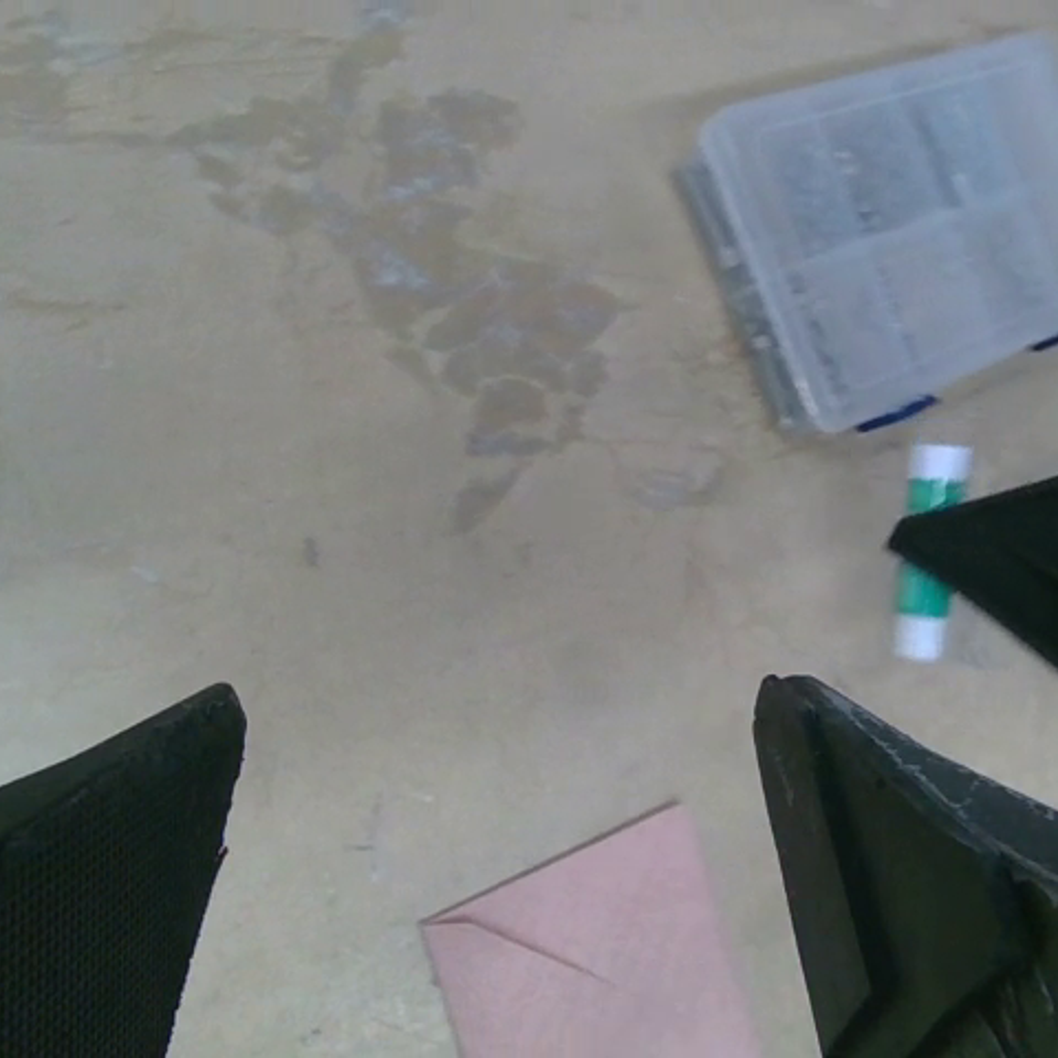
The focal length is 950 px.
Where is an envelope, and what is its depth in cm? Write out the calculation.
Pixel: (580, 957)
Edge pixels: (448, 1009), (719, 929)
Apparent size = sqrt((719 - 448)**2 + (1009 - 929)**2) = 283 px
Actual size ~ 11.0 cm
Distance = focal length * actual size / apparent size = 950 * 11.0 / 283 = 36.9 cm
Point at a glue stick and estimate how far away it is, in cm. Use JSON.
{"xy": [944, 461], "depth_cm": 32.9}
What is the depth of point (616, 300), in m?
0.386
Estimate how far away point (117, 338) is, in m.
0.310
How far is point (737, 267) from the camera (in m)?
0.399
